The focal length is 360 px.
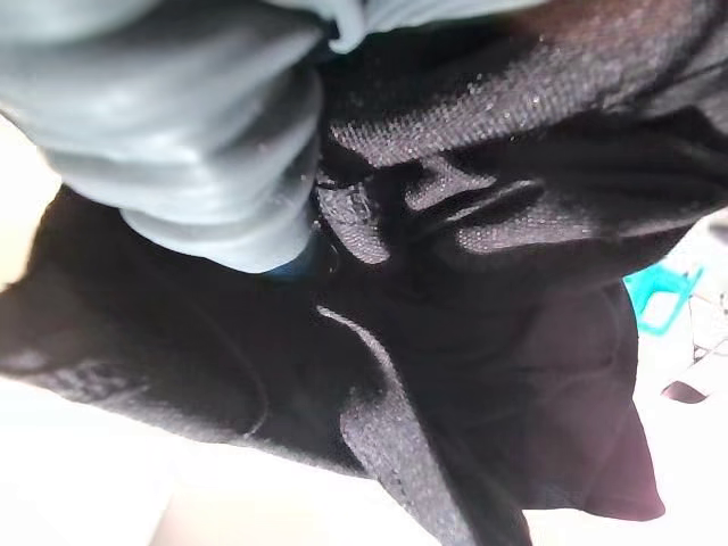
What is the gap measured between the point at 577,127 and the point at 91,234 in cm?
10.0

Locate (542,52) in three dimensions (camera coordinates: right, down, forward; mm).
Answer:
(31, -38, 57)

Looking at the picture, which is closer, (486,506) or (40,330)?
(40,330)

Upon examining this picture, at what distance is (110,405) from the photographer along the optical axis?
2.72 inches

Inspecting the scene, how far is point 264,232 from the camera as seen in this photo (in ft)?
0.223

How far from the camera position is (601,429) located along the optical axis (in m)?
0.121

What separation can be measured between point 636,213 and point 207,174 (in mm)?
85

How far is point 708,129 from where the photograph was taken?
0.213 feet

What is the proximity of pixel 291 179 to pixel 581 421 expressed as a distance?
0.121 m

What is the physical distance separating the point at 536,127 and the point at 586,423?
10.2cm

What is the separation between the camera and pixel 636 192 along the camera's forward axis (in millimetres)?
75

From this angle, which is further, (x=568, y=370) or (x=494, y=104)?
(x=568, y=370)

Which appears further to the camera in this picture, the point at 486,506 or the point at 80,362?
the point at 486,506

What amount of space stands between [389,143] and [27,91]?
0.051 metres

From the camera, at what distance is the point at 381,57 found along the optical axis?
63 millimetres

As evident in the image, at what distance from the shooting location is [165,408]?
72 millimetres

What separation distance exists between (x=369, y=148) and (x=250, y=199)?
0.024 m

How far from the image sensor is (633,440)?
134mm

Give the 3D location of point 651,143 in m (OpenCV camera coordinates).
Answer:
(0.058, -0.028, 0.069)

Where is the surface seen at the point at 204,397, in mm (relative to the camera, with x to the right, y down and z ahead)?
(-30, 23, 76)

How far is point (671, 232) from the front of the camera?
0.084 meters
